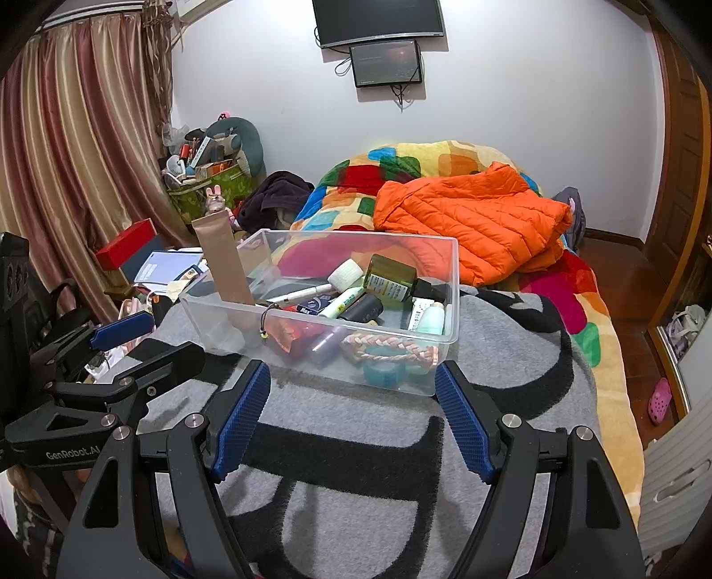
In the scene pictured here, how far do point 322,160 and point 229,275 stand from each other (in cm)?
174.8

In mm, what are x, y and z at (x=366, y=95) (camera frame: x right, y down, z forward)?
(107, -1238, 1371)

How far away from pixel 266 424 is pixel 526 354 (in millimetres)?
247

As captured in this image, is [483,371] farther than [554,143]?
No

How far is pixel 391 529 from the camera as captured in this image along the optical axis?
12.6cm

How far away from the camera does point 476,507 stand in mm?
129

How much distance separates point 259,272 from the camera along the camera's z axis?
36.5 cm

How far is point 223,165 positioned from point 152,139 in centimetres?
71.8

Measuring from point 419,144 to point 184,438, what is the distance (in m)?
1.028

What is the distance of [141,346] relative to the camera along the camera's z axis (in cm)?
28.7

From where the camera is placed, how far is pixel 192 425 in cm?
6.9

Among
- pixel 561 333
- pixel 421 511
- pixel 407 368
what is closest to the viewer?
pixel 421 511

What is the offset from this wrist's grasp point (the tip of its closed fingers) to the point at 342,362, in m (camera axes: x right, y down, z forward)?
(-0.007, 0.018, 0.089)

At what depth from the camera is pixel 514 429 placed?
0.217 ft

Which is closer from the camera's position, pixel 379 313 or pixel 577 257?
pixel 379 313

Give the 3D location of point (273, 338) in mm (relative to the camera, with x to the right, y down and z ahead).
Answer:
(-66, 37, 229)

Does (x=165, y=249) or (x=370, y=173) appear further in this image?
(x=165, y=249)

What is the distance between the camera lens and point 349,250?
335 millimetres

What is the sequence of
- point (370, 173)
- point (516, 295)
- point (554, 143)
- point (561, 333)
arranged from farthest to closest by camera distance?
point (554, 143) > point (370, 173) > point (516, 295) > point (561, 333)

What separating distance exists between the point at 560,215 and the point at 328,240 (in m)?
0.467

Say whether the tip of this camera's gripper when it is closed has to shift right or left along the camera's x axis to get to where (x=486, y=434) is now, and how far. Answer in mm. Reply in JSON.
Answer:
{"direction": "right", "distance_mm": 40}

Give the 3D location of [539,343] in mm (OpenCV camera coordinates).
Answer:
(193, 48, 228)

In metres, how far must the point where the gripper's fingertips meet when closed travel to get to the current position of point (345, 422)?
0.095

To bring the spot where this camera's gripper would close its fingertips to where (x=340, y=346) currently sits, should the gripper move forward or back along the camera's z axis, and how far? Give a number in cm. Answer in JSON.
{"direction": "forward", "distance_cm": 7.6}

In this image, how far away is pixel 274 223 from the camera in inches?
41.44

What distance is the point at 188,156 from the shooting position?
5.256 feet

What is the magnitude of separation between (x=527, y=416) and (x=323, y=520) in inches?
6.96
